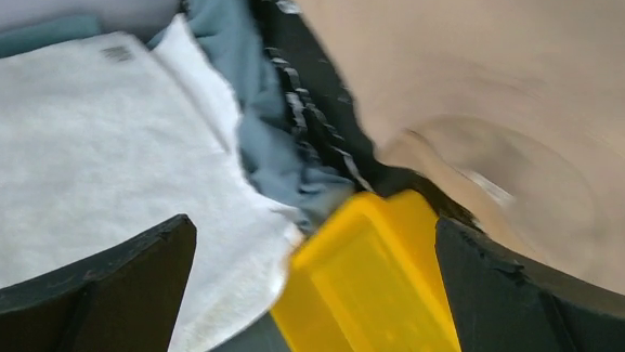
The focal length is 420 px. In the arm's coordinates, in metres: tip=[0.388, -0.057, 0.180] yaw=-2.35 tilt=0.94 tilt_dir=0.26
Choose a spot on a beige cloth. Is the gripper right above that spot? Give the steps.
Beige cloth: pixel (493, 36)
Where the gripper would land: (526, 128)
Gap right in the image ≈ -0.031 m
Gap up in the image ≈ 0.048 m
Image right, in the arm's axes = (cos(yaw), sin(yaw)) = (cos(-2.35), sin(-2.35)) = (-0.703, -0.711)
Image up, in the arm's axes = (-sin(yaw), cos(yaw)) = (0.711, -0.703)
Move = gap right × image right + gap up × image up = -0.031 × (-0.703, -0.711) + 0.048 × (0.711, -0.703) = (0.056, -0.012) m
New position = tip + move = (0.388, -0.057) + (0.056, -0.012) = (0.444, -0.069) m
Length of the move = √(0.056² + (-0.012)²) = 0.057 m
Lined up (within 0.02 m)? 0.057 ≥ 0.02, so no
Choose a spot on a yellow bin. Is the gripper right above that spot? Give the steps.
Yellow bin: pixel (363, 314)
Where the gripper would land: (526, 128)
Gap right in the image ≈ -0.122 m
Gap up in the image ≈ -0.242 m
Image right, in the arm's axes = (cos(yaw), sin(yaw)) = (cos(-2.35), sin(-2.35)) = (-0.703, -0.711)
Image up, in the arm's axes = (-sin(yaw), cos(yaw)) = (0.711, -0.703)
Move = gap right × image right + gap up × image up = -0.122 × (-0.703, -0.711) + (-0.242) × (0.711, -0.703) = (-0.086, 0.257) m
New position = tip + move = (0.388, -0.057) + (-0.086, 0.257) = (0.302, 0.200) m
Length of the move = √((-0.086)² + 0.257²) = 0.271 m
Lined up (within 0.02 m)? 0.271 ≥ 0.02, so no
